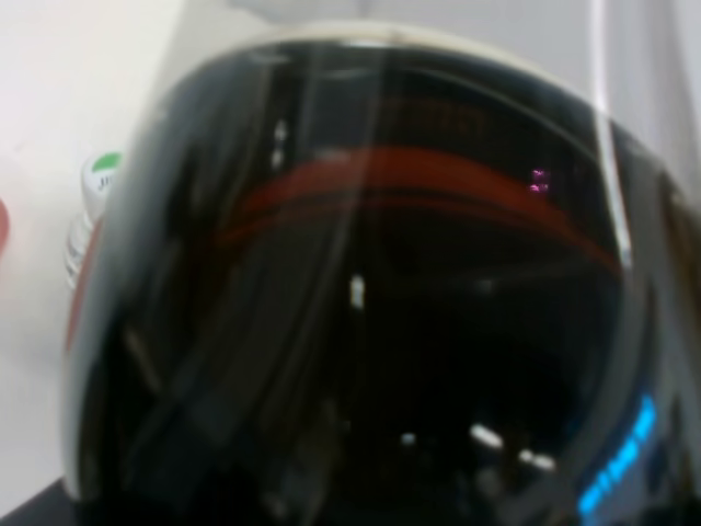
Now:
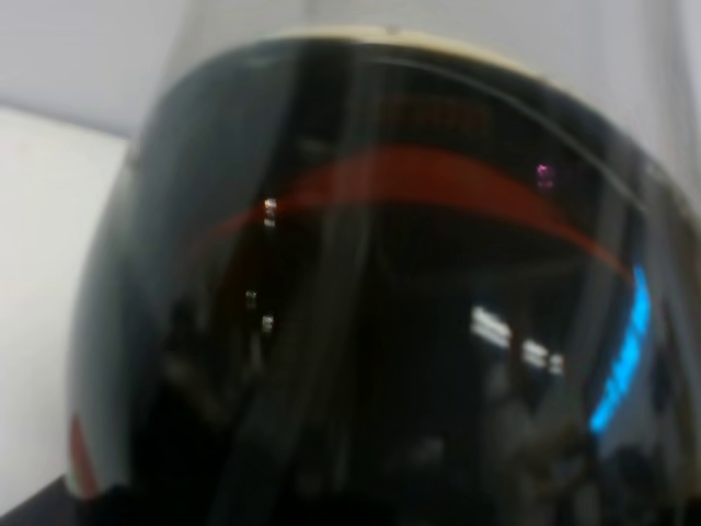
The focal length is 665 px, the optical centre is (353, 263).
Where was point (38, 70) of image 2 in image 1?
out of view
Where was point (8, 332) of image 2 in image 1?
[140, 115]
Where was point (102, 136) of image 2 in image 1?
out of view
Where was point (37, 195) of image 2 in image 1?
[165, 16]
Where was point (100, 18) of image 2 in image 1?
out of view
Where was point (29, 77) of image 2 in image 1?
out of view
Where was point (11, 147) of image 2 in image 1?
out of view
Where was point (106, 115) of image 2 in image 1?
out of view
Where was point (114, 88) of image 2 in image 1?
out of view
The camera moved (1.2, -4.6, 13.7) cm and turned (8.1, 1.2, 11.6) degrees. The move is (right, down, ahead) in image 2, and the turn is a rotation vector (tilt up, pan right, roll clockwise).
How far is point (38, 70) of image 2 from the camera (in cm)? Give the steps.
Same point in image 1: out of view, so can't triangulate
Depth ~ 48.1 cm
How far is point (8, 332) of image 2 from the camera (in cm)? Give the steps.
Same point in image 1: (140, 115)
Lens distortion: small
Corrected for the turn = (140, 115) rotated by (-8.1, -1.2, -11.6) degrees = (112, 256)
Shift in x = 112 - 8 = 104 px
Pixels from centre = 112 - 353 = -241 px
Depth = (focal length * move right - pixels from centre * move ahead) / shift = (665 * 1.2 - (-241) * 13.7) / 104 = (798 - (-3301.7)) / 104 = 4099.7 / 104 = 39.4 cm
